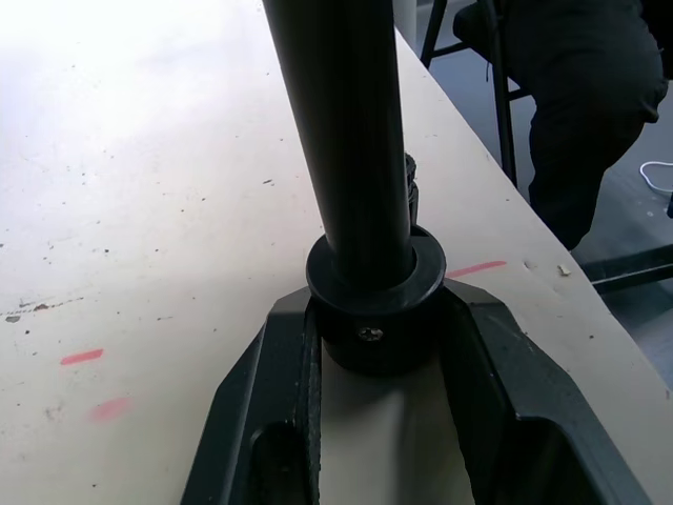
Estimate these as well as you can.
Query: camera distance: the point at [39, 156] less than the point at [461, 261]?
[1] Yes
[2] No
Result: [2]
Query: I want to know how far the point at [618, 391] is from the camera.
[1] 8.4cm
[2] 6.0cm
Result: [1]
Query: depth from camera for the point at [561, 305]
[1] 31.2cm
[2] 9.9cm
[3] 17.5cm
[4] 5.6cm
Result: [2]
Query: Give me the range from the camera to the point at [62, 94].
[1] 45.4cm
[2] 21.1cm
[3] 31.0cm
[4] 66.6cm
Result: [2]
